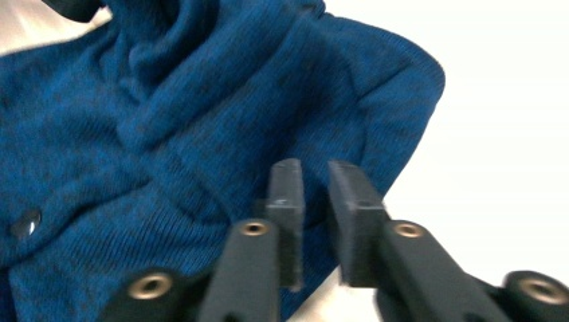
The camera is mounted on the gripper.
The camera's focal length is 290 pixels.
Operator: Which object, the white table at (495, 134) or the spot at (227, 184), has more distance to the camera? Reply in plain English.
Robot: The white table at (495, 134), by depth.
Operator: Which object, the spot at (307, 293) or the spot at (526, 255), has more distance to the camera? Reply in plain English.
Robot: The spot at (526, 255), by depth.
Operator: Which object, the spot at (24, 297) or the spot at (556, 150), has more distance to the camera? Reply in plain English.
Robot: The spot at (556, 150), by depth.
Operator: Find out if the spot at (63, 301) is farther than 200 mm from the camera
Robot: No
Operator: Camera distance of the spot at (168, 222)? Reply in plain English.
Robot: Roughly 114 mm from the viewpoint.
